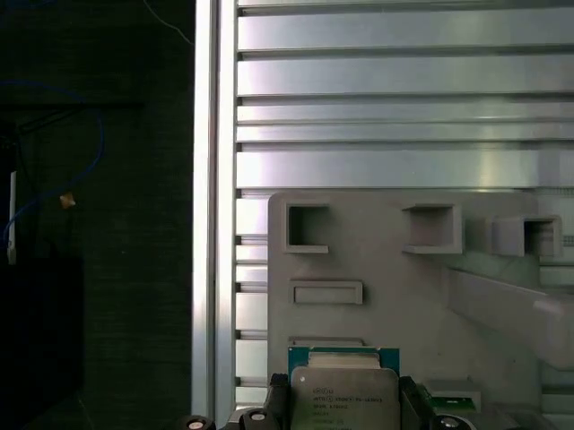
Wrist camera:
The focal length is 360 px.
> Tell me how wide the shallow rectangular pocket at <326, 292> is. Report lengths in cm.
1.8 centimetres
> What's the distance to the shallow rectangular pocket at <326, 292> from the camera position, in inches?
11.0 inches
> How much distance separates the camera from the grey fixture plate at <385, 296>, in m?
0.285 metres
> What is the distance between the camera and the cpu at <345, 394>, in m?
0.116 metres
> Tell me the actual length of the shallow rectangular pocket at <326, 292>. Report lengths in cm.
5.6 centimetres
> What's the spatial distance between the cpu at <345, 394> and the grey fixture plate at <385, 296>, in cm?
17.9 centimetres
